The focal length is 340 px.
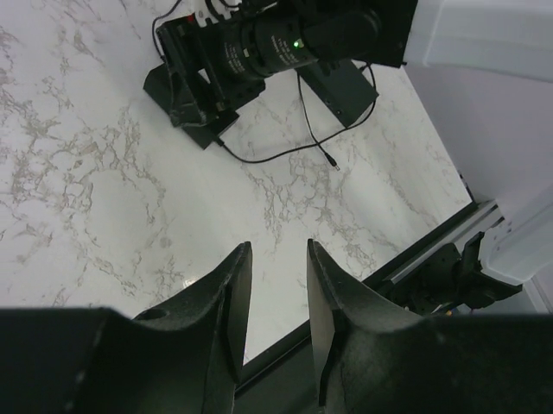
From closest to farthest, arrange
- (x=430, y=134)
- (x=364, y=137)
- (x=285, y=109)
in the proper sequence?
(x=285, y=109), (x=364, y=137), (x=430, y=134)

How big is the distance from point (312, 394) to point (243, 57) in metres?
0.393

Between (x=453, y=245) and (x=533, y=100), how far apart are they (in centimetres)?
31.0

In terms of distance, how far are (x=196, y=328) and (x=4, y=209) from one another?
36.7 cm

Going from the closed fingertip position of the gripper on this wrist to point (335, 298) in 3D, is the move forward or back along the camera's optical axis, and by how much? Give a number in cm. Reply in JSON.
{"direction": "back", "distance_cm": 6.2}

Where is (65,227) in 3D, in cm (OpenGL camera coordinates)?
(-22.2, -2.0, -34.5)

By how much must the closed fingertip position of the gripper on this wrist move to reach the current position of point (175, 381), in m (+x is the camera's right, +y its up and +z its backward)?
(-0.016, -0.011, 0.093)

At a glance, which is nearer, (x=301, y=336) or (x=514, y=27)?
(x=514, y=27)

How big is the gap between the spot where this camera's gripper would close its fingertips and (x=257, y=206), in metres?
0.310

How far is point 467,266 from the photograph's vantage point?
462 mm

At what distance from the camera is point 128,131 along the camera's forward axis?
15.87 inches

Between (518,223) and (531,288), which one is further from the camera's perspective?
(531,288)

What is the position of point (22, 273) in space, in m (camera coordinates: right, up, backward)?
(-0.246, -0.062, -0.318)

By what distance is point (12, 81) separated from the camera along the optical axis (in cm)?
35.9

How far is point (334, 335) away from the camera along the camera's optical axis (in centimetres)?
7.5

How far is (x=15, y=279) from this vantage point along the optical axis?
31.4 centimetres

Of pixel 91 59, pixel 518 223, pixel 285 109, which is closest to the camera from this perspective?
pixel 518 223

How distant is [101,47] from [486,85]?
683mm

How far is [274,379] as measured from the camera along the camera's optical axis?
40.0cm

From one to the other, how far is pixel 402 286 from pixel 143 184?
404 mm

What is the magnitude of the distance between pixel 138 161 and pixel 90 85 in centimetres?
10.7

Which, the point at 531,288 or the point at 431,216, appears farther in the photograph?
the point at 531,288

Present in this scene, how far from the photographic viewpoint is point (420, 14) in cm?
23.0

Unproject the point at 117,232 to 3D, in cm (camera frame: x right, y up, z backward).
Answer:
(-17.8, -2.6, -36.7)

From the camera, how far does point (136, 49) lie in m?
0.438

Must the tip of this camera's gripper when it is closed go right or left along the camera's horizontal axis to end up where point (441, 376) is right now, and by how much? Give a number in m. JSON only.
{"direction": "right", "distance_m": 0.017}

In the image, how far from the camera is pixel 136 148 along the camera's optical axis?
40.2cm
